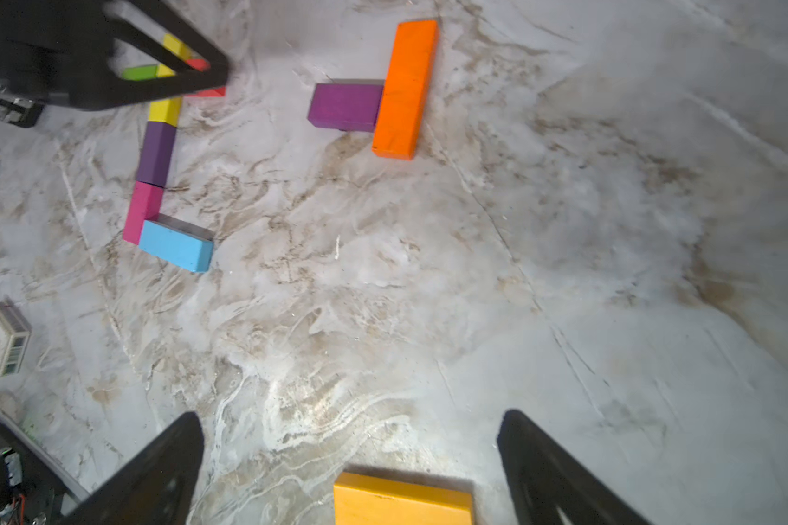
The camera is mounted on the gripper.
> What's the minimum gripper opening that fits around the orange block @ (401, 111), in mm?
~31 millimeters
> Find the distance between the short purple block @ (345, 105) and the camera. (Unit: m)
~0.236 meters
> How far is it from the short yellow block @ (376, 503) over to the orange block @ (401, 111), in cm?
~24.5 centimeters
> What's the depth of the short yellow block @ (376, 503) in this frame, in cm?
~20.2 centimeters
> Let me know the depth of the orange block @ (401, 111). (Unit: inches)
~8.6 inches
